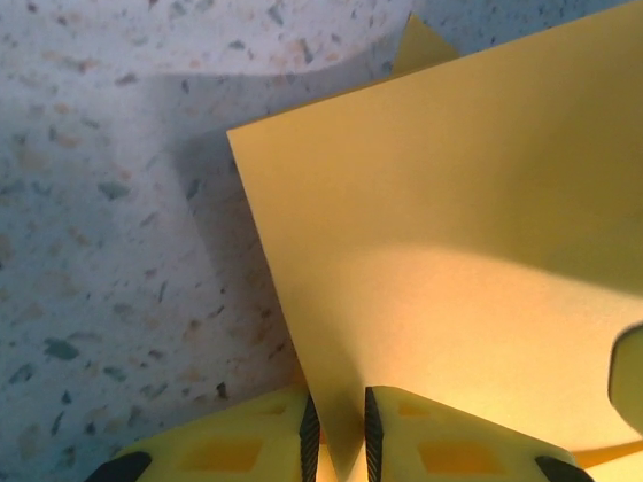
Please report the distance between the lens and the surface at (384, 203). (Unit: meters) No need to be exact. 0.09
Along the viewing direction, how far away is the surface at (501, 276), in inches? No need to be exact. 4
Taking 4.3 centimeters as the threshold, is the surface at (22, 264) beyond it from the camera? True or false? true
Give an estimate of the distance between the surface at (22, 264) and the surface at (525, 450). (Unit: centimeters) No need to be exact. 8
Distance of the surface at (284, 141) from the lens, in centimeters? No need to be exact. 8
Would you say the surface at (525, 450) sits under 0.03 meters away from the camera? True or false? false
